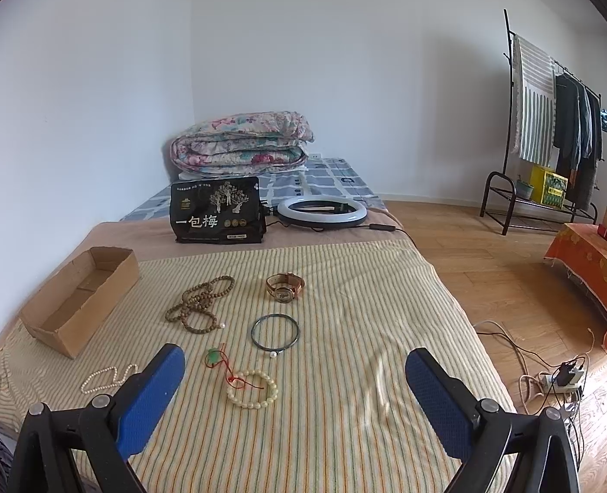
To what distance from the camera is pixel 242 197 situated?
59.7cm

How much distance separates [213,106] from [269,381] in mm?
1800

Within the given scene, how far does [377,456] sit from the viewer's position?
0.667 feet

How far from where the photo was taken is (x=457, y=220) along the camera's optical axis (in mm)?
1642

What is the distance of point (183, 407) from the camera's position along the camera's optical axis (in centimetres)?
25.0

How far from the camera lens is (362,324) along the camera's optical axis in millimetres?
380

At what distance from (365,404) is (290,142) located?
1.240 m

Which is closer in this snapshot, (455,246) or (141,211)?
(141,211)

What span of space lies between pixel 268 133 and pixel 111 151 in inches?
29.03

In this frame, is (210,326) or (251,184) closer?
(210,326)

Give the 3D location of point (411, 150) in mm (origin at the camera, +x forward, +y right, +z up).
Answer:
(1747, 788, 713)

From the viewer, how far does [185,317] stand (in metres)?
0.389

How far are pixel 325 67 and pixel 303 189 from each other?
1053 millimetres

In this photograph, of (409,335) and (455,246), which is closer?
(409,335)

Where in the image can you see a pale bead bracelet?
(252, 389)

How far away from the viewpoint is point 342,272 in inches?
19.70

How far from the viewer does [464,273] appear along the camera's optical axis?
1084mm

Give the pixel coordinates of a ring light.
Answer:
[322, 212]

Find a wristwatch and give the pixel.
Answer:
(285,289)

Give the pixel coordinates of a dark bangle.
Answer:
(275, 332)

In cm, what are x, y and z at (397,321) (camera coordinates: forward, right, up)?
(38.7, 14.8, -11.4)
